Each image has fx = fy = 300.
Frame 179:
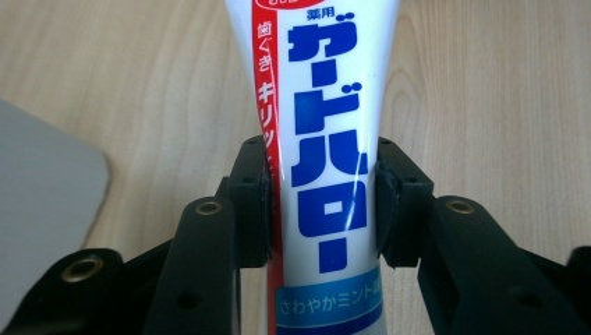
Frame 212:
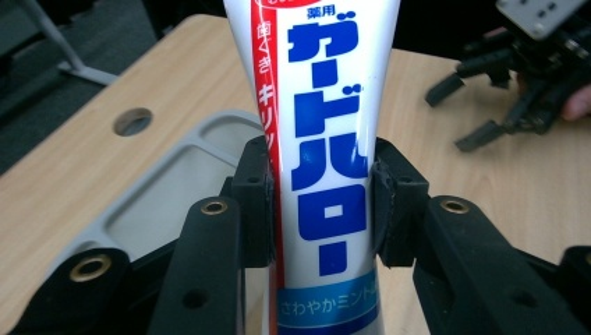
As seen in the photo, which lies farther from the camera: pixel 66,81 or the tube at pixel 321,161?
pixel 66,81
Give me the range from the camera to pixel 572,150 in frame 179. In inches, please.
6.1 inches
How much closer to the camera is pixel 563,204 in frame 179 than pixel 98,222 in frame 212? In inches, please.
5.5 inches
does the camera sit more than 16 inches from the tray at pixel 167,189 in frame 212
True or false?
false
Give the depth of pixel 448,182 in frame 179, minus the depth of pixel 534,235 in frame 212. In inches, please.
-4.1 inches
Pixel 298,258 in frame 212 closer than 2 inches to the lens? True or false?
false
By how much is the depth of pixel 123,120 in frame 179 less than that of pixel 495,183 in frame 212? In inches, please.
4.7 inches
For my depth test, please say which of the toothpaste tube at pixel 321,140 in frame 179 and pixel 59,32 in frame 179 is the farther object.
pixel 59,32 in frame 179
